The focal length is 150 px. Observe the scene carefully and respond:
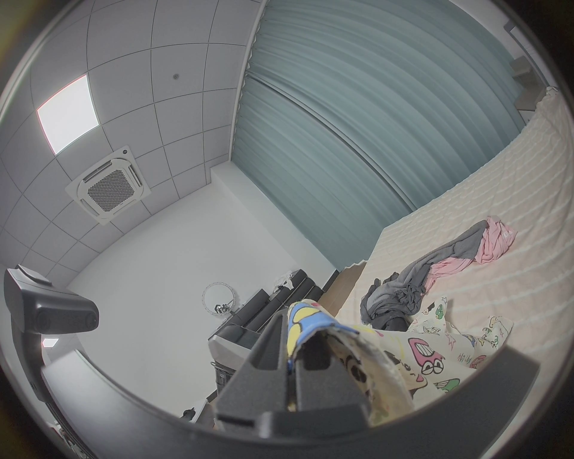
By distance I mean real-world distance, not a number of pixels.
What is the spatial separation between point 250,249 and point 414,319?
7.899ft

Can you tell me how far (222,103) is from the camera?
5.538 ft

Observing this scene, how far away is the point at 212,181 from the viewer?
9.241ft

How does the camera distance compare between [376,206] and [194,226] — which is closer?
[376,206]

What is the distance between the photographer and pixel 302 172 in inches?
74.21

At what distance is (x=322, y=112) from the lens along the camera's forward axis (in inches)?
50.04

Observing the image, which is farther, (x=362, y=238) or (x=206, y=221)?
(x=206, y=221)

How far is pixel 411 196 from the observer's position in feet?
3.834

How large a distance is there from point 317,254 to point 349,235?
74.2 cm

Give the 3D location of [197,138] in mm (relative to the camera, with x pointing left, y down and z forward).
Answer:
(1314, -1331, 1859)

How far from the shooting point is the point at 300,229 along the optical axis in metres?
2.564

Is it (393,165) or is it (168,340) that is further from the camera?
(168,340)

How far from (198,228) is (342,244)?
235.5 centimetres

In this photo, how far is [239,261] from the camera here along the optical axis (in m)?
2.428

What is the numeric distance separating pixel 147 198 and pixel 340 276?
335.3cm

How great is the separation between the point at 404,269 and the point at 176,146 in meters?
2.688

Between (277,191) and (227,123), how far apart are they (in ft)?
4.537

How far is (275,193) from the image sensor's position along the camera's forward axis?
247.4cm

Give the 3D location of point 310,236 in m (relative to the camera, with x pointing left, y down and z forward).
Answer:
(-0.382, 0.109, 2.485)

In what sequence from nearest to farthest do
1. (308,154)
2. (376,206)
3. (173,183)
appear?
(376,206) < (308,154) < (173,183)

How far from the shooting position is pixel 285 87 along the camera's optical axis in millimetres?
1310

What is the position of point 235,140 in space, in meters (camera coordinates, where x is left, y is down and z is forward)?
(0.908, -1.555, 2.396)

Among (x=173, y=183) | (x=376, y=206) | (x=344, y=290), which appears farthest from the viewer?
(x=173, y=183)
